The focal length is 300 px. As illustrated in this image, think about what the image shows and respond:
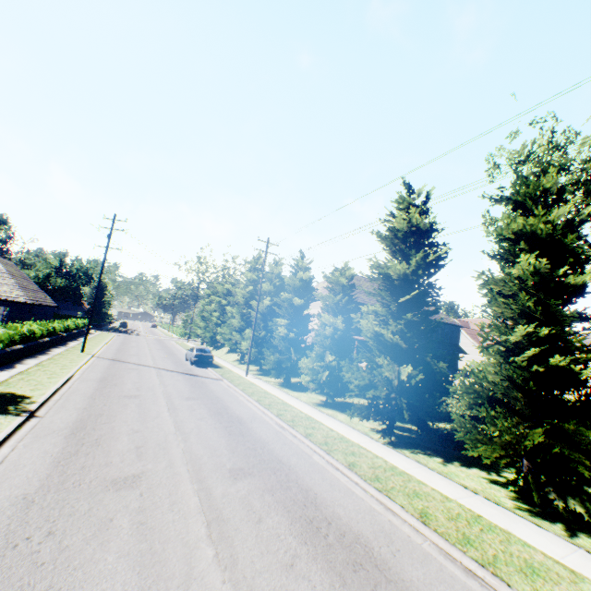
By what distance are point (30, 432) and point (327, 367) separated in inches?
543

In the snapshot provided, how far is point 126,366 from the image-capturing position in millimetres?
21547

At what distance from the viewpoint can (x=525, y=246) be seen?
9414 millimetres

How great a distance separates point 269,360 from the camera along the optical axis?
80.8 ft

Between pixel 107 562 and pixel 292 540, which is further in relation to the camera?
pixel 292 540

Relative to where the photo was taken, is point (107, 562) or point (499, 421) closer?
point (107, 562)

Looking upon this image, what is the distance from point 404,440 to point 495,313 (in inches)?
271

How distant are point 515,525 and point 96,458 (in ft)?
34.6

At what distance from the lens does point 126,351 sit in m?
30.0

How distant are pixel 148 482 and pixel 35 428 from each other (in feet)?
15.9

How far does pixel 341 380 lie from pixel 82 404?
13.2m

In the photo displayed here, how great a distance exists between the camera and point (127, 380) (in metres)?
16.9

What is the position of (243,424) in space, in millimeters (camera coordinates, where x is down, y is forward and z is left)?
(5293, 12141, 2144)

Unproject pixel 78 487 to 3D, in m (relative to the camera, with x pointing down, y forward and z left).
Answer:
(4.10, 6.32, 4.65)

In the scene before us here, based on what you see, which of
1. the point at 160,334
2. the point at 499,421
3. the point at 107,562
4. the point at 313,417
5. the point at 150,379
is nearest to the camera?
the point at 107,562

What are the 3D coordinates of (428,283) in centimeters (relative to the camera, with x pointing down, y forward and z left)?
(-62, 1470, -659)

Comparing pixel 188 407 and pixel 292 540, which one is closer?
pixel 292 540

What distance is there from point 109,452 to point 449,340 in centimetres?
3950

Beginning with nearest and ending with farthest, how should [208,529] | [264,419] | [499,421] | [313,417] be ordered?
[208,529] → [499,421] → [264,419] → [313,417]

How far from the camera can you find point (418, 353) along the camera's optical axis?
14.8 metres

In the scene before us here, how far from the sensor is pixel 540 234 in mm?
9117

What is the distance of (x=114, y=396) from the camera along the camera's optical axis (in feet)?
44.0

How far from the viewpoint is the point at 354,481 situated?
8469 millimetres
